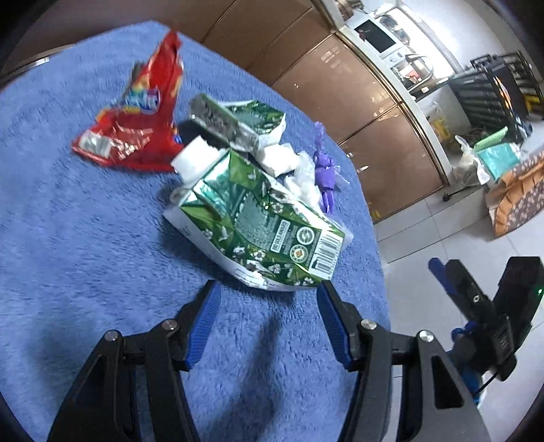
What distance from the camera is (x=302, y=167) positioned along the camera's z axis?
0.22 meters

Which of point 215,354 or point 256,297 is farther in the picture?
point 256,297

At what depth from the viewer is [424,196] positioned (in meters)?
0.81

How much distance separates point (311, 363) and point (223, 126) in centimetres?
19.9

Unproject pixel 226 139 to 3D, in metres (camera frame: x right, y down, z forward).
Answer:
(-0.032, -0.068, 0.146)

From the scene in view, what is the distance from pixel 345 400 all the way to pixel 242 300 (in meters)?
0.16

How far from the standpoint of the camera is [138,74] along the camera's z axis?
0.07 meters

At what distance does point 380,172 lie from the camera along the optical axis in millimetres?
866

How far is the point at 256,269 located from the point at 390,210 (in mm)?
1033

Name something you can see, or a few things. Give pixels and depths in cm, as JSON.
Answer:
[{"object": "crushed green carton", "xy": [261, 234], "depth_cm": 12.4}, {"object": "red snack wrapper", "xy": [143, 122], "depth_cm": 9.1}]

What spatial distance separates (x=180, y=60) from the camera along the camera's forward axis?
0.08 m

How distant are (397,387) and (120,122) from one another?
78.2 centimetres

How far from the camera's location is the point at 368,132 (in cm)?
79.6

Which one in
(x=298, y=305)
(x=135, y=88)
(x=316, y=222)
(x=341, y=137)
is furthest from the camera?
(x=341, y=137)

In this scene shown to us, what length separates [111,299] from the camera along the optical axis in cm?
7.9

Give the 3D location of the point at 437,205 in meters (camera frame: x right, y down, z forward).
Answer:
(0.745, -0.106, 0.699)

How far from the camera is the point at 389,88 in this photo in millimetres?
636

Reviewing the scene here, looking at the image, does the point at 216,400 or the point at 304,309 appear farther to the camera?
the point at 304,309
